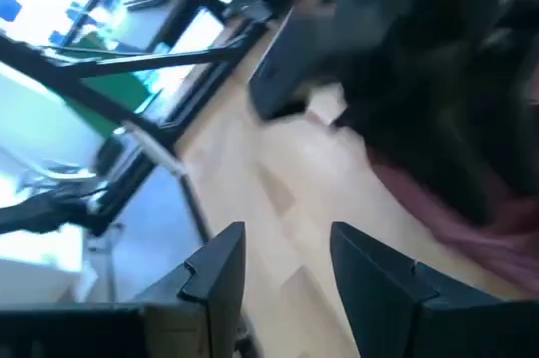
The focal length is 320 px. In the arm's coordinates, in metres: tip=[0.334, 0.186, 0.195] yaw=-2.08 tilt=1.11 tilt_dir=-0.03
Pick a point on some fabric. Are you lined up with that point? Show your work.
Fabric: pixel (522, 247)
Spot straight below the gripper: (470, 313)
Gap right in the picture ≈ 0.046 m
Gap up in the picture ≈ 0.038 m
Picture right, in the arm's axes = (cos(yaw), sin(yaw)) = (cos(-2.08), sin(-2.08)) = (-0.487, -0.873)
Picture up, in the arm's axes = (-sin(yaw), cos(yaw)) = (0.873, -0.487)
Move = gap right · picture right + gap up · picture up = 0.046 · (-0.487, -0.873) + 0.038 · (0.873, -0.487) = (0.011, -0.059) m
Goal = tip + move = (0.334, 0.186) + (0.011, -0.059) = (0.345, 0.127) m
Distance to move = √(0.011² + (-0.059)²) = 0.060 m
Lined up (within 0.02 m)? 0.060 ≥ 0.02, so no
